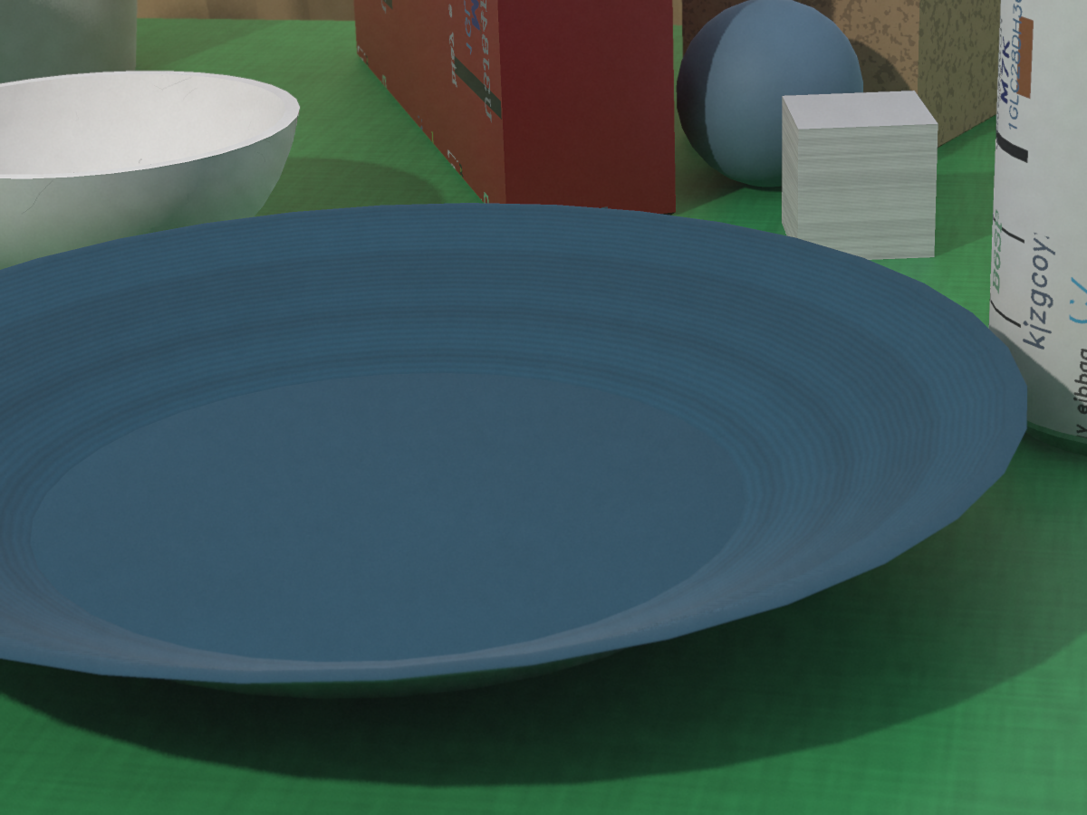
Q: What is the distance between the spot at (680, 77) and the block seen at (860, 173), measured point to point?
A: roughly 67 mm
Q: The bowl seen at (134, 136) — depth?
A: Somewhere near 529 mm.
Q: distance between the plate seen at (464, 441) and the spot at (740, 785)?
A: Looks like 114 mm.
Q: Is the ball seen at (755, 82) at a shallower depth than the plate seen at (464, 441)?
A: No.
Q: Camera-to-block seen at (860, 173) range?
A: Approximately 481 mm.
Q: Report the point-to-point distance between the ball seen at (755, 82) and the spot at (685, 209).
A: The distance is about 33 mm.
Q: Kindly provide the distance between the bowl seen at (134, 136) and the spot at (651, 382).
A: About 174 mm.
